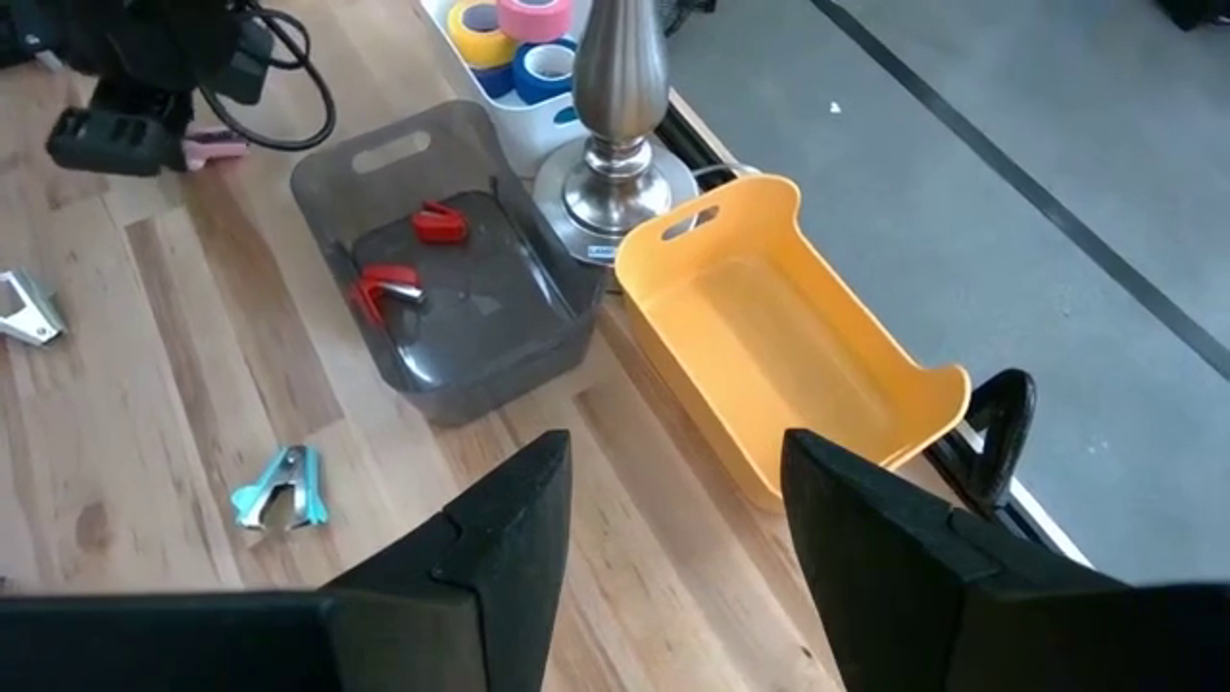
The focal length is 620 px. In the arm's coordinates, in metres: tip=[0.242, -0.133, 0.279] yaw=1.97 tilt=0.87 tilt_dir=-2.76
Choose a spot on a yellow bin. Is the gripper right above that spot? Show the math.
Yellow bin: at (775, 356)
Spot straight below the gripper: (635, 623)
Offset right in the image ≈ 0.099 m
Offset up in the image ≈ 0.174 m
Image right, in the arm's axes = (cos(yaw), sin(yaw)) = (cos(1.97), sin(1.97)) = (-0.389, 0.921)
Image up, in the arm's axes = (-sin(yaw), cos(yaw)) = (-0.921, -0.389)
Move = offset right × image right + offset up × image up = 0.099 × (-0.389, 0.921) + 0.174 × (-0.921, -0.389) = (-0.199, 0.023) m
New position = tip + move = (0.242, -0.133) + (-0.199, 0.023) = (0.043, -0.110) m
Distance to move = √((-0.199)² + 0.023²) = 0.200 m
Lined up (within 0.02 m)? 0.200 ≥ 0.02, so no
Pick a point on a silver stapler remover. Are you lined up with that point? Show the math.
Silver stapler remover: at (293, 471)
Spot straight below the gripper: (635, 623)
Offset right in the image ≈ -0.211 m
Offset up in the image ≈ 0.080 m
Image right, in the arm's axes = (cos(yaw), sin(yaw)) = (cos(1.97), sin(1.97)) = (-0.389, 0.921)
Image up, in the arm's axes = (-sin(yaw), cos(yaw)) = (-0.921, -0.389)
Move = offset right × image right + offset up × image up = -0.211 × (-0.389, 0.921) + 0.080 × (-0.921, -0.389) = (0.008, -0.225) m
New position = tip + move = (0.242, -0.133) + (0.008, -0.225) = (0.250, -0.358) m
Distance to move = √(0.008² + (-0.225)²) = 0.225 m
Lined up (within 0.02 m)? 0.225 ≥ 0.02, so no
